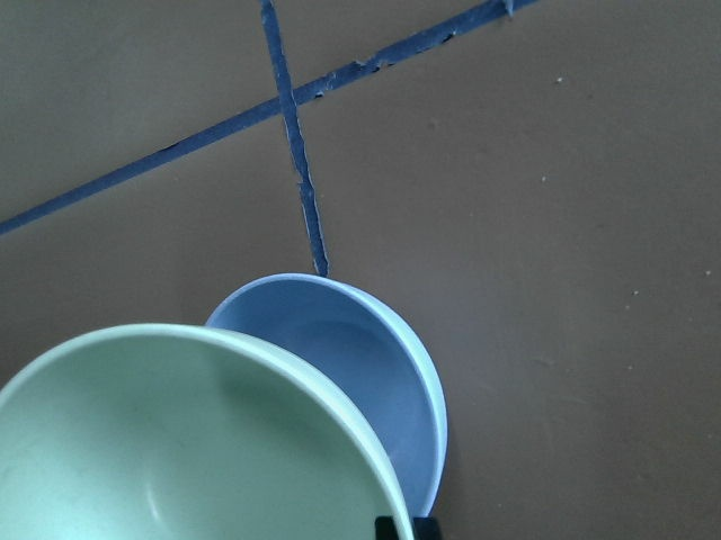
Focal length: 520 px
**Question:** How far is the point at (x=593, y=196) from where the picture was taken (mm)? Return JSON.
**Answer:** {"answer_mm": 231}

**Question:** Please compare the point at (x=87, y=18) and the point at (x=236, y=26) and say which is nearer to the camera. Return JSON.
**Answer:** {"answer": "point at (x=236, y=26)"}

**Question:** Camera distance of the point at (x=176, y=504) (mm)? Return JSON.
**Answer:** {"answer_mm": 201}

